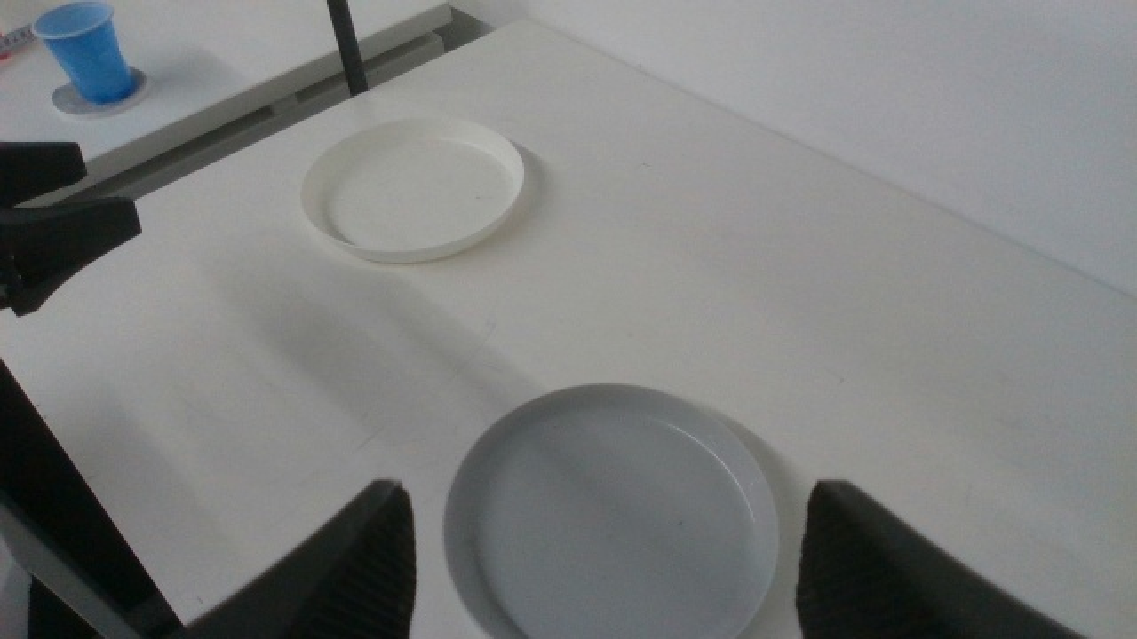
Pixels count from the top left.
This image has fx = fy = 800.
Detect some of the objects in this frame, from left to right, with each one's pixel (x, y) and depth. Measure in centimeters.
- gray plate: [68, 100]; 79.3 cm
- blue plastic cup: [80, 36]; 72.9 cm
- white plate: [405, 190]; 68.2 cm
- white plate: [592, 510]; 46.1 cm

